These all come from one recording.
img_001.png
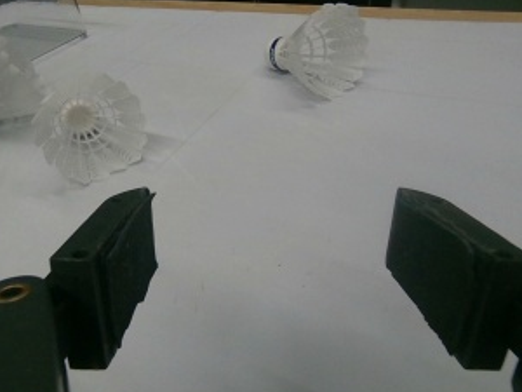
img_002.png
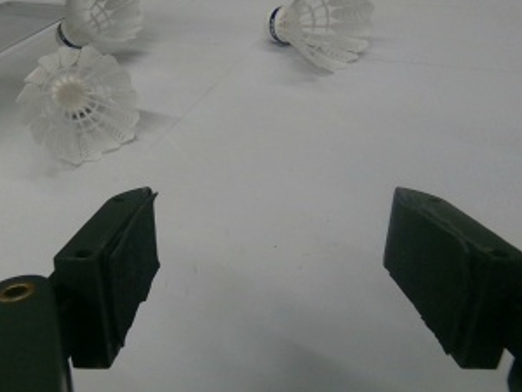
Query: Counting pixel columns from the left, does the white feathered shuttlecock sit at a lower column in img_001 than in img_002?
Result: no
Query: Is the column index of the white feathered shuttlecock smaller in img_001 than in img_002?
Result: no
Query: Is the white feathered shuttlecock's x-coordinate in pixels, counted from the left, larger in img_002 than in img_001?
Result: no
